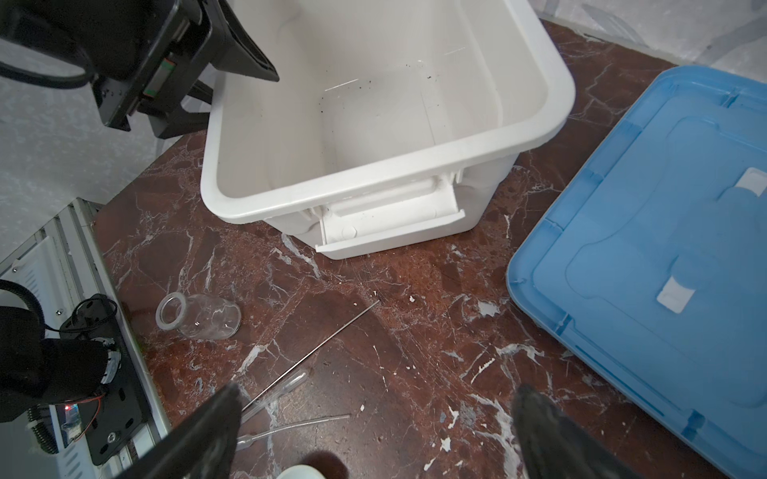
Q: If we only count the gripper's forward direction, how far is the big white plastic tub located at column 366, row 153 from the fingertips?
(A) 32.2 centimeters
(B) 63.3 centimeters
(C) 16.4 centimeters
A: (A) 32.2 centimeters
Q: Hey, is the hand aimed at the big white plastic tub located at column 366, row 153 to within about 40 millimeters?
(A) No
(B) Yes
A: (B) Yes
